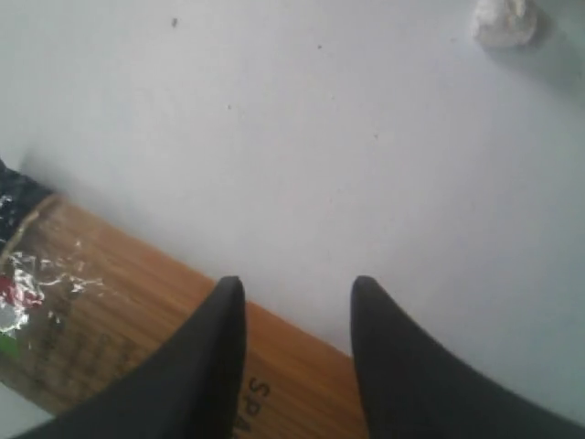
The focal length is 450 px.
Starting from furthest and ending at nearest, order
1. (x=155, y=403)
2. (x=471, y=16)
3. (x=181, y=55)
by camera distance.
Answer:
(x=181, y=55)
(x=471, y=16)
(x=155, y=403)

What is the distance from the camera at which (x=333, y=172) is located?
0.556ft

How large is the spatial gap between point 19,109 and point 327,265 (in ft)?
0.487

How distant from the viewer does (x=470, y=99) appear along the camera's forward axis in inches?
6.16

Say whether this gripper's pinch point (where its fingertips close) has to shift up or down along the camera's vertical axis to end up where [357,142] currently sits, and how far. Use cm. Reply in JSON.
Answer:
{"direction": "up", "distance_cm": 5.3}

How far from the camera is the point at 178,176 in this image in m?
0.183

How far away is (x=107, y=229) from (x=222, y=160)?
2.06 inches

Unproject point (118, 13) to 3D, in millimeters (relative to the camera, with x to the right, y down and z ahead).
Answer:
(-69, -75, 182)

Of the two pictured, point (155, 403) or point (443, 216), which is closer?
point (155, 403)

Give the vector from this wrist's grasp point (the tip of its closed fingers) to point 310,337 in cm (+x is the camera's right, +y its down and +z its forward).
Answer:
(0.8, 1.9, 4.8)

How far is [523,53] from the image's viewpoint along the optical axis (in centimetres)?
15.1

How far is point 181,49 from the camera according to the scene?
17.8cm

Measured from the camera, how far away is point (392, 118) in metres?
0.163

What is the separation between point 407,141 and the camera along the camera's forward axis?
0.163 metres

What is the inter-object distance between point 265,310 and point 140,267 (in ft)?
0.163

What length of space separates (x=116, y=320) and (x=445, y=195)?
12.5 cm

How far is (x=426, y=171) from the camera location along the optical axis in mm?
162

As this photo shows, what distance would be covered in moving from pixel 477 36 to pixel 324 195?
0.247ft

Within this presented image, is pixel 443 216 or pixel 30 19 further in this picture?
pixel 30 19

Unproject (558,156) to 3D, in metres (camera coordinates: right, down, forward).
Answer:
(0.089, -0.014, 0.152)

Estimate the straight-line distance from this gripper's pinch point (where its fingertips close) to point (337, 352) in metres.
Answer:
0.057

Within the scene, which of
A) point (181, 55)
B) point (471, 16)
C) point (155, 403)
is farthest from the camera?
point (181, 55)

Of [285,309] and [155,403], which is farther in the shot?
[285,309]

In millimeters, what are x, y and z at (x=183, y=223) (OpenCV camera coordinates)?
(-44, 10, 184)

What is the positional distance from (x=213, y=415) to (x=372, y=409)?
0.107 ft

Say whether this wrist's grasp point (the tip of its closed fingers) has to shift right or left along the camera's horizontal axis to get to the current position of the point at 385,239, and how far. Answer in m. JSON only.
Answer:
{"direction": "right", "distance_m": 0.035}

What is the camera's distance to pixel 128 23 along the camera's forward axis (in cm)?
18.1
